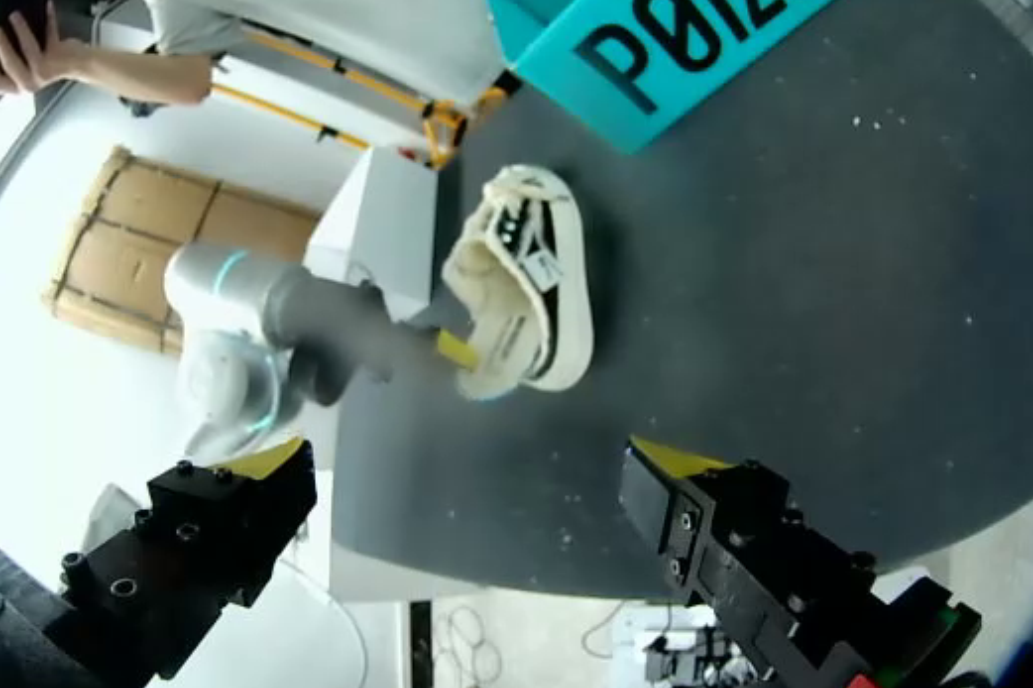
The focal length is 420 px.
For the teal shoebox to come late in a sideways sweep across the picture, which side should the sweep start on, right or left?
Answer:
left
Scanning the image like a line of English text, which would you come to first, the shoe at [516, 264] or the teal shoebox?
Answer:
the shoe
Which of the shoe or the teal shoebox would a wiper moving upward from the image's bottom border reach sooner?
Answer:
the shoe
